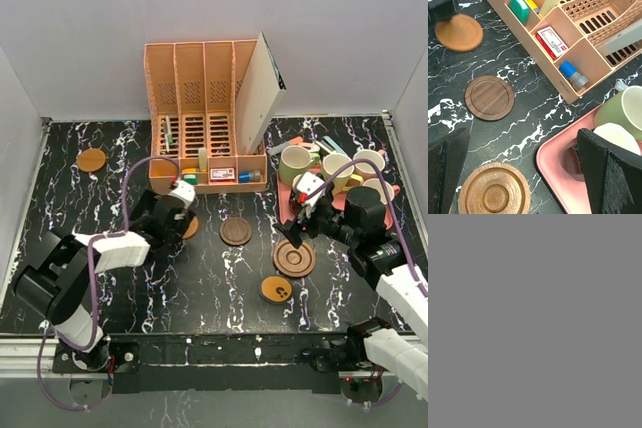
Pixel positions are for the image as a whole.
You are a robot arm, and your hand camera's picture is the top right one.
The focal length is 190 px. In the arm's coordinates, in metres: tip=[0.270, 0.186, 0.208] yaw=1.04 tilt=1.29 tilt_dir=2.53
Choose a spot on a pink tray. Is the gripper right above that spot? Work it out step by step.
Pink tray: at (557, 165)
Where the gripper would land: (496, 164)
Error right in the image ≈ 0.108 m
Error up in the image ≈ 0.001 m
Image right, in the arm's axes = (cos(yaw), sin(yaw)) = (cos(1.04), sin(1.04)) = (0.506, 0.862)
Image up, in the arm's axes = (-sin(yaw), cos(yaw)) = (-0.862, 0.506)
Move = error right · image right + error up · image up = 0.108 · (0.506, 0.862) + 0.001 · (-0.862, 0.506) = (0.054, 0.094) m
Target = tip + move = (0.270, 0.186) + (0.054, 0.094) = (0.324, 0.280) m
Distance to move = √(0.054² + 0.094²) = 0.108 m
Lined up (within 0.02 m)? 0.108 ≥ 0.02, so no
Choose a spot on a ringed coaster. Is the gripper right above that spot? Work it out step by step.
Ringed coaster: at (495, 194)
Where the gripper would land: (496, 164)
Error right in the image ≈ 0.001 m
Error up in the image ≈ -0.045 m
Image right, in the arm's axes = (cos(yaw), sin(yaw)) = (cos(1.04), sin(1.04)) = (0.506, 0.862)
Image up, in the arm's axes = (-sin(yaw), cos(yaw)) = (-0.862, 0.506)
Move = error right · image right + error up · image up = 0.001 · (0.506, 0.862) + (-0.045) · (-0.862, 0.506) = (0.039, -0.022) m
Target = tip + move = (0.270, 0.186) + (0.039, -0.022) = (0.309, 0.164) m
Distance to move = √(0.039² + (-0.022)²) = 0.045 m
Lined up (within 0.02 m)? 0.045 ≥ 0.02, so no
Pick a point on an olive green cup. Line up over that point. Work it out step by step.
Olive green cup: at (635, 109)
Where the gripper would land: (496, 164)
Error right in the image ≈ 0.231 m
Error up in the image ≈ 0.090 m
Image right, in the arm's axes = (cos(yaw), sin(yaw)) = (cos(1.04), sin(1.04)) = (0.506, 0.862)
Image up, in the arm's axes = (-sin(yaw), cos(yaw)) = (-0.862, 0.506)
Move = error right · image right + error up · image up = 0.231 · (0.506, 0.862) + 0.090 · (-0.862, 0.506) = (0.039, 0.245) m
Target = tip + move = (0.270, 0.186) + (0.039, 0.245) = (0.309, 0.431) m
Distance to move = √(0.039² + 0.245²) = 0.248 m
Lined up already (within 0.02 m)? 0.248 ≥ 0.02, so no
